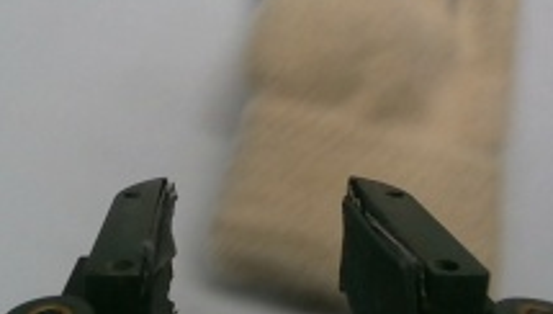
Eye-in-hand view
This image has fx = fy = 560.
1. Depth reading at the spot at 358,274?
Maybe 9.2 centimetres.
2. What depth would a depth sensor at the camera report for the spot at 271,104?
Maybe 15.5 centimetres.
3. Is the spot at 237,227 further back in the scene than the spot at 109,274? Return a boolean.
true
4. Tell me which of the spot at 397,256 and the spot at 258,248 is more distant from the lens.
The spot at 258,248 is deeper.
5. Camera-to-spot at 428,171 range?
Around 15.7 centimetres.
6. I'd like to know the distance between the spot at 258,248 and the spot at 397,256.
~6.2 centimetres
